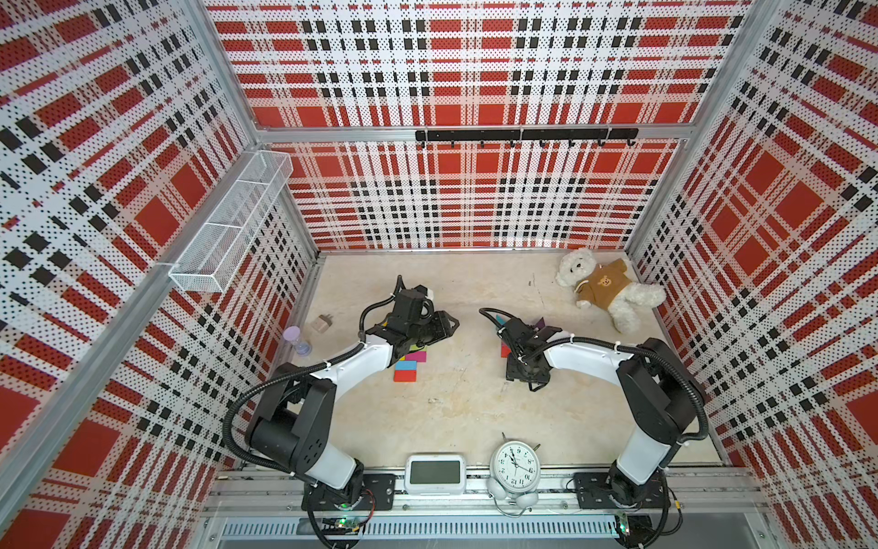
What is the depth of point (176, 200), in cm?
67.7
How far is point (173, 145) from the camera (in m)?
0.670
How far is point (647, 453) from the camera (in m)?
0.565
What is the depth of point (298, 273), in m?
1.196
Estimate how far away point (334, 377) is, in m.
0.493
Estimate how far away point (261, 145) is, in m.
0.917
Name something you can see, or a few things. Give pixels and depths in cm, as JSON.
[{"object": "red block", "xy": [398, 376], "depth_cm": 91.5}, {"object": "white digital display device", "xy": [446, 475], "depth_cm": 72.9}, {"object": "white wire mesh basket", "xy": [210, 260], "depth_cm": 70.2}, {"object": "black hook rail", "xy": [422, 137], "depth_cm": 89.9}, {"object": "small brown white object", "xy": [322, 323], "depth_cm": 101.5}, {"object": "white analog alarm clock", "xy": [515, 465], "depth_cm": 74.6}]
